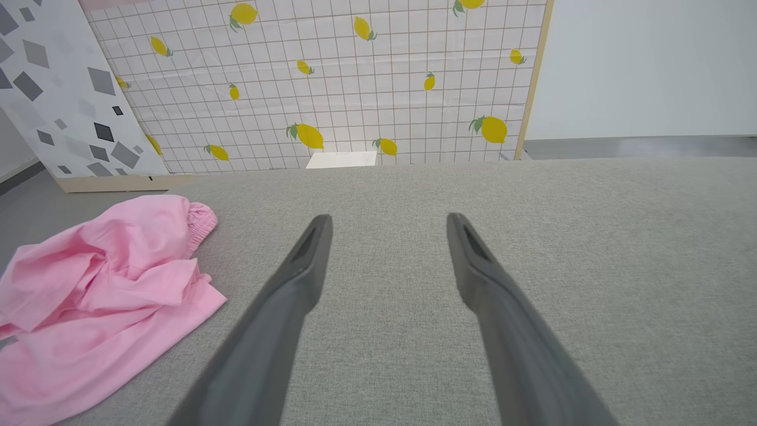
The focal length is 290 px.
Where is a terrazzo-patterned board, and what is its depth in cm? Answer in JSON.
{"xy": [64, 104], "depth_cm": 92.4}
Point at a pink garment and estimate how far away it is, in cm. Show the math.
Location: (109, 294)
Endpoints: (68, 230), (133, 377)
Size in pixels = sqrt((133 - 68)^2 + (377 - 230)^2) = 161 px
Actual size ≈ 12.4 cm
Distance from the camera = focal length * actual size / size in pixels = 290 * 12.4 / 161 = 22.3 cm
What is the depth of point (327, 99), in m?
0.867
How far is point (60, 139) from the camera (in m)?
1.019
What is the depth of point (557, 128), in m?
1.006
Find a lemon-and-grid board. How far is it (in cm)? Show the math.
Location: (269, 81)
Endpoints: (121, 86), (529, 86)
Size in pixels = 529 - 121 = 408 px
Actual size ≈ 124.3 cm
Distance from the camera = focal length * actual size / size in pixels = 290 * 124.3 / 408 = 88.4 cm
